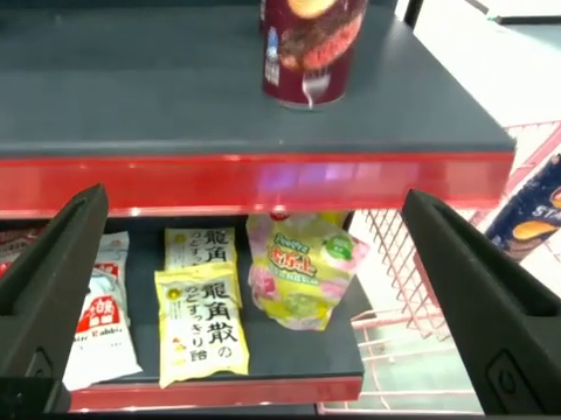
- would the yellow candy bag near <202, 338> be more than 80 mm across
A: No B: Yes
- B: Yes
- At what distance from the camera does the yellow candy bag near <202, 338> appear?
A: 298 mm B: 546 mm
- B: 546 mm
